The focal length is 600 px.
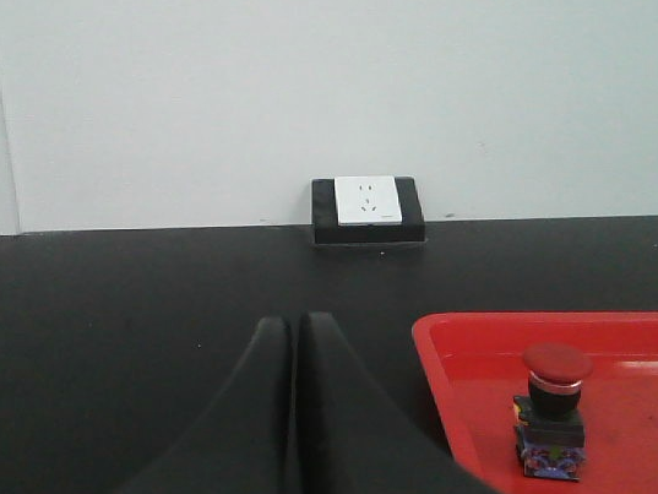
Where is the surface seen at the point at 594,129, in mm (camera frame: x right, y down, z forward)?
(375, -167, 874)

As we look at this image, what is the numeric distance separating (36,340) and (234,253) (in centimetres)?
27.5

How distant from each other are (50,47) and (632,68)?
0.791 meters

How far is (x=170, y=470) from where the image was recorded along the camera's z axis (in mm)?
70

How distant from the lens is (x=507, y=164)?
0.883 m

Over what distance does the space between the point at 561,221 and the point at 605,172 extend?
0.309 ft

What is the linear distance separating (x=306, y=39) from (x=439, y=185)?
0.282m

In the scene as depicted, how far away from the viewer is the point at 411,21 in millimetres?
803

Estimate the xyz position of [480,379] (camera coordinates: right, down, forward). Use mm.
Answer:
(120, 104, 496)

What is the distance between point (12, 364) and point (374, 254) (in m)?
0.427

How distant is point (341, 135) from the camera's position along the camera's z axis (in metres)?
0.851

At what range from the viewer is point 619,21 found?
32.41 inches

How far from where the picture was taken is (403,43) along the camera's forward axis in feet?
2.665

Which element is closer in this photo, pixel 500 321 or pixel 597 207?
pixel 500 321

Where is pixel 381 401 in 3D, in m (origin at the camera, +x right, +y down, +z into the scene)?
(0.007, 0.022, 0.089)

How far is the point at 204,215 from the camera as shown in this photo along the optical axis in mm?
876

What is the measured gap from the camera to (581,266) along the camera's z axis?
734 mm

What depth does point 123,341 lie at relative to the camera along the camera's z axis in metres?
0.558

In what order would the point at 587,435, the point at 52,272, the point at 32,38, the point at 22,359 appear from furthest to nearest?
1. the point at 32,38
2. the point at 52,272
3. the point at 22,359
4. the point at 587,435

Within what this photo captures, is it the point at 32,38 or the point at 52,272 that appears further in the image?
the point at 32,38

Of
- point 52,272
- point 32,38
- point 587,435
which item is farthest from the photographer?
point 32,38

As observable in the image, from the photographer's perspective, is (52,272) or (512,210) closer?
(52,272)

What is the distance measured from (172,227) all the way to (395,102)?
36.8cm
